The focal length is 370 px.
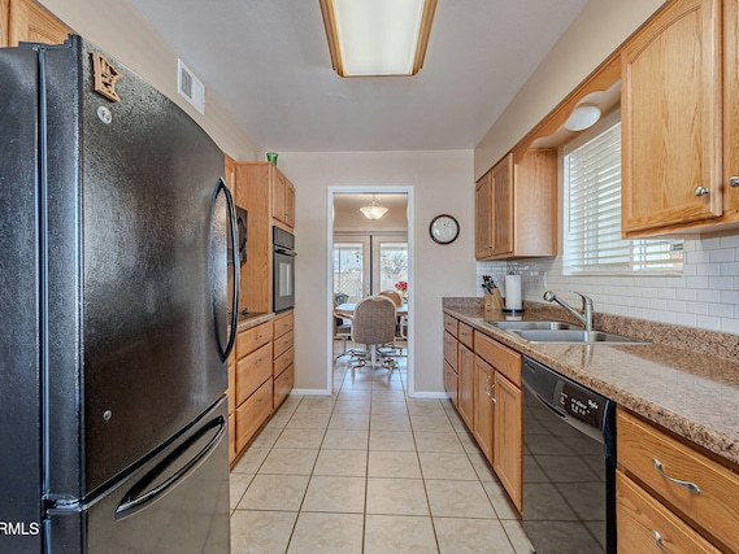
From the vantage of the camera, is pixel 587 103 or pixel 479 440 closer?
pixel 587 103

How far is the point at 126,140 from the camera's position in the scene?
0.78 metres

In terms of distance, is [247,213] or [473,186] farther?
[473,186]

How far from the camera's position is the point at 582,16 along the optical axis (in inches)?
69.6

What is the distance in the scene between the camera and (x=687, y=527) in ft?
2.50

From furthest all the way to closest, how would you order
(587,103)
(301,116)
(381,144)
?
(381,144) > (301,116) > (587,103)

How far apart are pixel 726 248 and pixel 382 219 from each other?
6.12 metres

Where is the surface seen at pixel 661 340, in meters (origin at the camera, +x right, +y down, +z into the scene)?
(1.23, 0.27, 1.57)

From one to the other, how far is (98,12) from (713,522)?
2.50 meters

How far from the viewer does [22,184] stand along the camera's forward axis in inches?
26.1

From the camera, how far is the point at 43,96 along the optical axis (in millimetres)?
665

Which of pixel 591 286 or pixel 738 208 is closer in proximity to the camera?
pixel 738 208

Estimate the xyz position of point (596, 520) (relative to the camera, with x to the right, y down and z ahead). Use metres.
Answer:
(0.66, 0.71, 1.08)

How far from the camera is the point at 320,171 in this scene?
12.3 ft

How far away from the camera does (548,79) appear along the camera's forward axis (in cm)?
213

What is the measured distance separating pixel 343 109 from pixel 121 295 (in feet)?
8.12

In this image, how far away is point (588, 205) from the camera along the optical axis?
7.65 feet

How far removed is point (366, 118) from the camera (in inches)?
117

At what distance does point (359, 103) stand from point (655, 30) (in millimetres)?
1833

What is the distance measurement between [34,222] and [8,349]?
0.79ft

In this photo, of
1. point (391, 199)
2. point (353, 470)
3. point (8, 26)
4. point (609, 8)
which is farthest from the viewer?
point (391, 199)

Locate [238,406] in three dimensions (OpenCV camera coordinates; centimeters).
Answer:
(-83, 81, 227)

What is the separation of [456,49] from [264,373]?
2514 mm
